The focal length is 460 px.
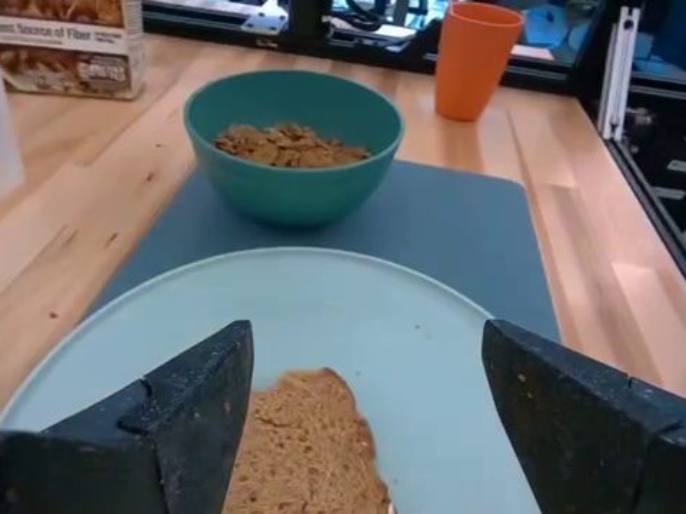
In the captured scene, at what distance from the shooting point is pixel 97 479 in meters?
0.05

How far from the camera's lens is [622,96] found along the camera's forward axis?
527mm

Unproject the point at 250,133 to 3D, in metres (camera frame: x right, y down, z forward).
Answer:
(-0.072, -0.096, 0.358)

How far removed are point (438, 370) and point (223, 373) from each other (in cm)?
19.0

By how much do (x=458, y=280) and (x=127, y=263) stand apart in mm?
217

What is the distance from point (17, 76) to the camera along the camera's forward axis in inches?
17.21

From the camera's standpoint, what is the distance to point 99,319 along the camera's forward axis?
0.773 feet

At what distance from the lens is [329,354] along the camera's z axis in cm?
25.3

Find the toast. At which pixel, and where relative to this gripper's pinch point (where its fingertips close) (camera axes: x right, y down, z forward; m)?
(300, 443), offset (-0.025, 0.061, 0.089)

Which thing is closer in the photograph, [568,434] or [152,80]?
[568,434]

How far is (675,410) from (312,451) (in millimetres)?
158

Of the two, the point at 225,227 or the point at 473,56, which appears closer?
the point at 225,227

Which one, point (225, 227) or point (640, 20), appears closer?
point (225, 227)

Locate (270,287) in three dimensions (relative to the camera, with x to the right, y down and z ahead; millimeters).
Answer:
(-44, 19, 278)

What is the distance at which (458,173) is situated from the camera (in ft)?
1.39

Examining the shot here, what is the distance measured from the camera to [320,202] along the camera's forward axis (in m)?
0.29

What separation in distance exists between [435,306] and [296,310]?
0.08m

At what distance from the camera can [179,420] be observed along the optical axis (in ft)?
0.21
